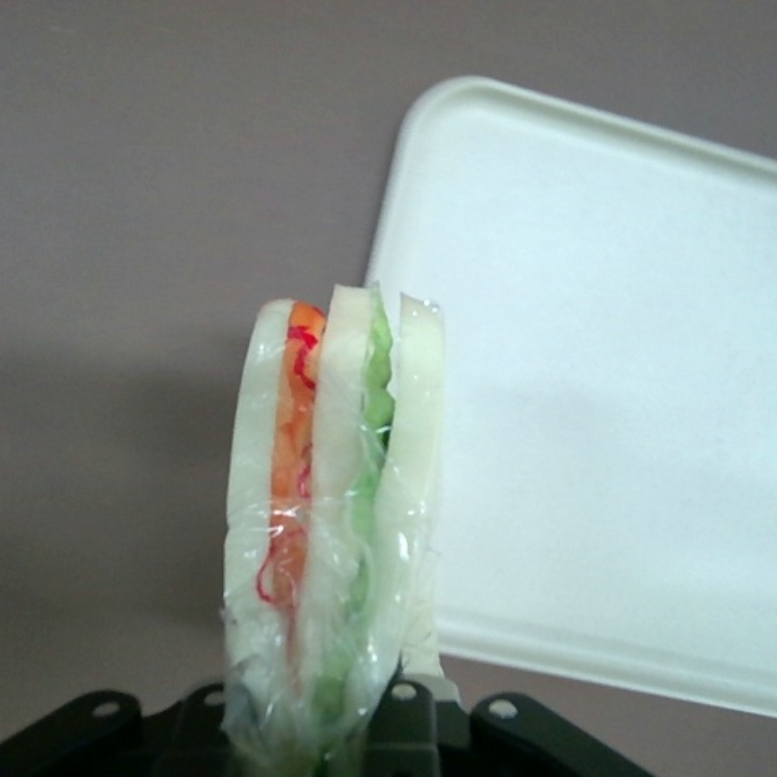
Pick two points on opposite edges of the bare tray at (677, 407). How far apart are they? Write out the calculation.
True size ~ 27.8 cm
Opposite edges: (616, 685), (722, 147)
Apparent size = sqrt((722 - 616)**2 + (685 - 147)**2) = 548 px
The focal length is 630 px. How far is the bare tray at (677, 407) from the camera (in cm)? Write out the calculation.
Distance from the camera = focal length * true size / apparent size = 630 * 27.8 / 548 = 32.0 cm
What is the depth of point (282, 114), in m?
0.29
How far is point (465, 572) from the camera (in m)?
0.32
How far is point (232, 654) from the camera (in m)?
0.11
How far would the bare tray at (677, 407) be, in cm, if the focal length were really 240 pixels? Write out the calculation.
Distance from the camera = focal length * true size / apparent size = 240 * 27.8 / 548 = 12.2 cm
